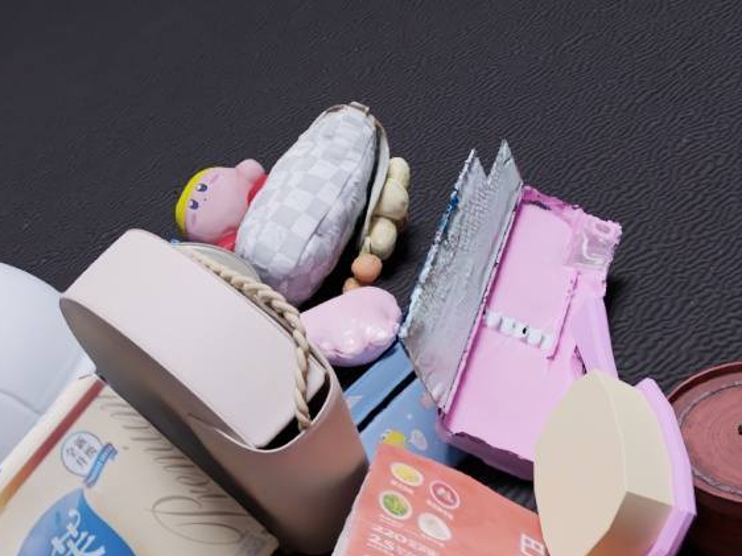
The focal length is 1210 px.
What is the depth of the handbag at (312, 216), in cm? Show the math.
Opposite edges: (381, 124), (258, 272)
True size ~ 15.9 cm
Apparent size = sqrt((381 - 258)**2 + (272 - 124)**2) = 192 px
Depth = focal length * true size / apparent size = 1210 * 15.9 / 192 = 100.2 cm
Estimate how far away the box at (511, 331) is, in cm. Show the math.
Opposite edges: (507, 143), (507, 473)
True size ~ 22.8 cm
Apparent size = 473 - 143 = 330 px
Depth = focal length * true size / apparent size = 1210 * 22.8 / 330 = 83.6 cm
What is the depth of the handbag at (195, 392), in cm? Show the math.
Opposite edges: (98, 257), (357, 496)
True size ~ 21.8 cm
Apparent size = sqrt((357 - 98)**2 + (496 - 257)**2) = 352 px
Depth = focal length * true size / apparent size = 1210 * 21.8 / 352 = 74.9 cm
